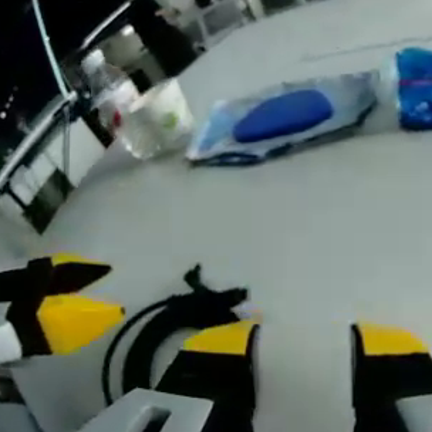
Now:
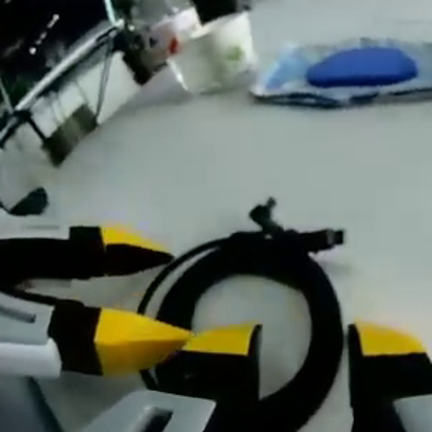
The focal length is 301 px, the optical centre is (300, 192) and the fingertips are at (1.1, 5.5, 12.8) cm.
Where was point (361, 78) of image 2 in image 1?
[282, 127]
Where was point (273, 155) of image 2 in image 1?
[205, 218]
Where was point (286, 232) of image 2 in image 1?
[210, 291]
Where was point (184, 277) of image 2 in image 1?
[142, 334]
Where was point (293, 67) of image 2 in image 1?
[222, 125]
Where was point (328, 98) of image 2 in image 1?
[250, 155]
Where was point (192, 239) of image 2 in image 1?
[146, 301]
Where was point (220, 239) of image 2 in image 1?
[162, 301]
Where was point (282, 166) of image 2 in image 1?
[216, 229]
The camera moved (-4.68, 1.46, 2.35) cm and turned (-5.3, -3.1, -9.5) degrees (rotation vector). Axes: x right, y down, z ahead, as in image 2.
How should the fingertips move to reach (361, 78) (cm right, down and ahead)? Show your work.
In image 1: (282, 127)
Lens distortion: too large to triangulate
Depth by eye ~ 25.3 cm
Right of the camera ~ 5.5 cm
Down from the camera ~ -10.2 cm
From the fingertips = (right, down, depth) - fingertips = (5.5, -10.2, 25.3) - (1.1, 5.5, 12.8) = (4.4, -15.7, 12.5) cm
Between the fingers? no
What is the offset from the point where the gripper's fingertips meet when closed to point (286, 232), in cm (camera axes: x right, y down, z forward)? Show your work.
In image 1: (210, 291)
Lens distortion: too large to triangulate
Depth by eye ~ 15.0 cm
Right of the camera = (x - centre x) * depth / focal length = (286 - 300) * 15.0 / 301 = -0.7 cm
Down from the camera = (y - centre y) * depth / focal length = (232 - 192) * 15.0 / 301 = 2.0 cm
From the fingertips = (right, down, depth) - fingertips = (-0.7, 2.0, 15.0) - (1.1, 5.5, 12.8) = (-1.8, -3.5, 2.2) cm
Between the fingers? no
